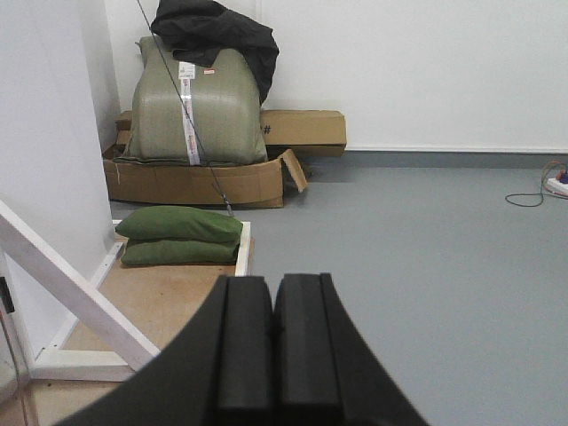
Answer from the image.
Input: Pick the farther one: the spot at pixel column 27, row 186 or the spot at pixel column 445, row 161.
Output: spot at pixel column 445, row 161
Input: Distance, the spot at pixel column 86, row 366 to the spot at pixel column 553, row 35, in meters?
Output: 2.65
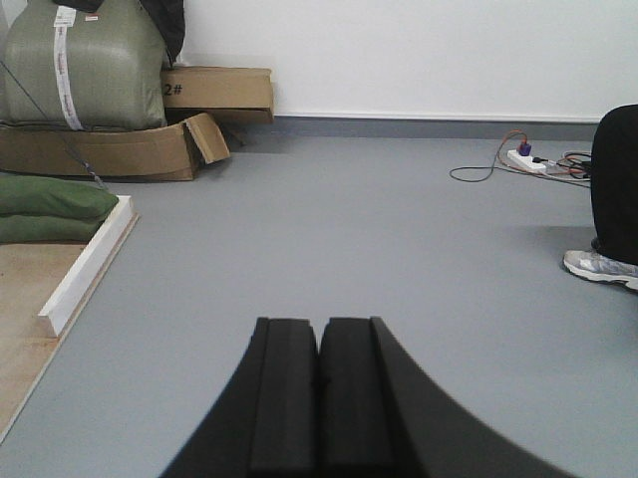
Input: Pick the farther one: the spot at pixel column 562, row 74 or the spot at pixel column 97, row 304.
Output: spot at pixel column 562, row 74
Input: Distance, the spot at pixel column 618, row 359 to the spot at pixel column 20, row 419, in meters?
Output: 1.52
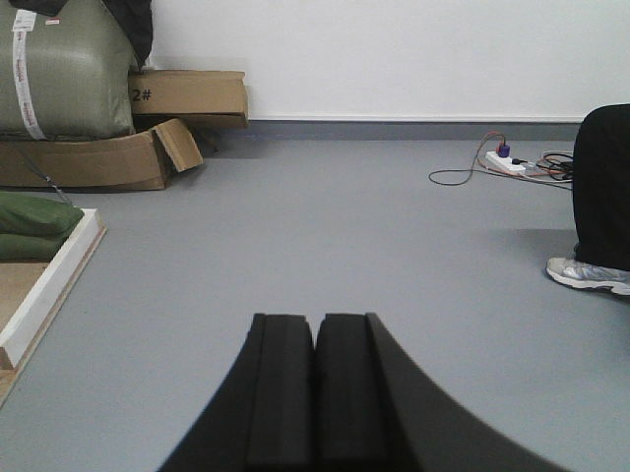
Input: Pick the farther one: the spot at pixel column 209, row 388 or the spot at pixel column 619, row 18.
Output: spot at pixel column 619, row 18
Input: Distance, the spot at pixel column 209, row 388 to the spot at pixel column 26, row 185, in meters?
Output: 1.38
